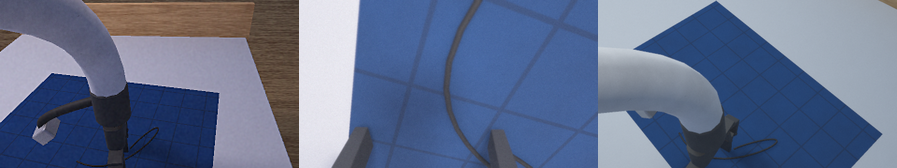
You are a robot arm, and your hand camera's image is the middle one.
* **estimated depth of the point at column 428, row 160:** 0.149 m.
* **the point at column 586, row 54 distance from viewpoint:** 0.097 m.
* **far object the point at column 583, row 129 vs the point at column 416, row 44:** The point at column 583, row 129.
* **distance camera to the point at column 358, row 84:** 0.110 m.
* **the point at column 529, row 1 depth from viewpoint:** 0.084 m.
